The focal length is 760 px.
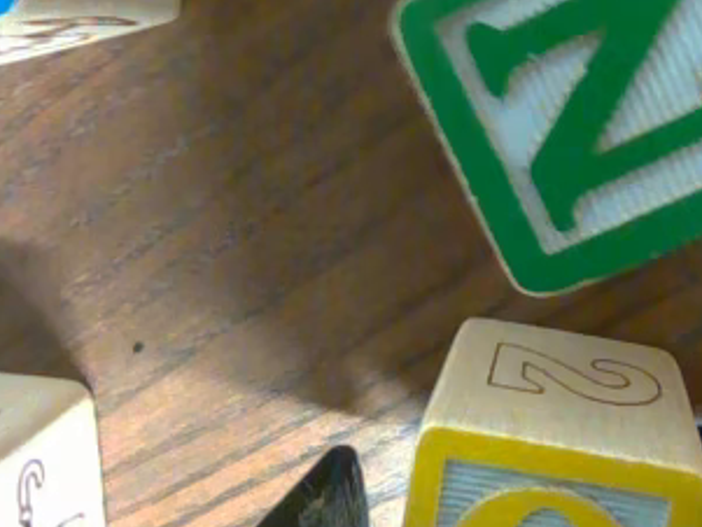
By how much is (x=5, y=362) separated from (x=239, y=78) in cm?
5.8

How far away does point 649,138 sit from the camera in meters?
0.06

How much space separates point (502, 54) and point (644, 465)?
4.2cm

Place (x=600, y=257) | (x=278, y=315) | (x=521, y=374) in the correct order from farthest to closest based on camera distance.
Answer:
(x=278, y=315)
(x=521, y=374)
(x=600, y=257)

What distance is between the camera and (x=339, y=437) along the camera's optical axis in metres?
0.11

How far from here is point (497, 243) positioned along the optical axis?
0.07 metres

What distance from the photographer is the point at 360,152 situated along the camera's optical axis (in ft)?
0.33

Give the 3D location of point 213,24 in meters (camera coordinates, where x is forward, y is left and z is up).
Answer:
(0.102, 0.017, 0.031)

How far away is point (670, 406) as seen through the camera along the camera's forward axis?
83 mm

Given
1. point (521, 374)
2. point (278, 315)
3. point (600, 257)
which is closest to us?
point (600, 257)

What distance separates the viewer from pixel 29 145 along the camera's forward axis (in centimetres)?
11.5

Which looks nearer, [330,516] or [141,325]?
[330,516]

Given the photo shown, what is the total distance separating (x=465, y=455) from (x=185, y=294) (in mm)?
53

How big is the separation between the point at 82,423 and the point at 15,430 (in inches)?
0.47

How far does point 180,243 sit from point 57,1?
0.04 m

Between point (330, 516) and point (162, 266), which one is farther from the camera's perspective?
point (162, 266)

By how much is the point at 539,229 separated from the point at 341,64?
44 millimetres

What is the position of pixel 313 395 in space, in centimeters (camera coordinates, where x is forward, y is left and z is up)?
(11.3, 0.5, -1.9)

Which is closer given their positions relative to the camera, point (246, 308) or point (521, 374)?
point (521, 374)

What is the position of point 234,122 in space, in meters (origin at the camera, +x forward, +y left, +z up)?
(0.105, 0.015, 0.019)

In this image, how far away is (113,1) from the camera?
0.09 m

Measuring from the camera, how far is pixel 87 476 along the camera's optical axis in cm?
12.4

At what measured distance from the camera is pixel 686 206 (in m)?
0.06
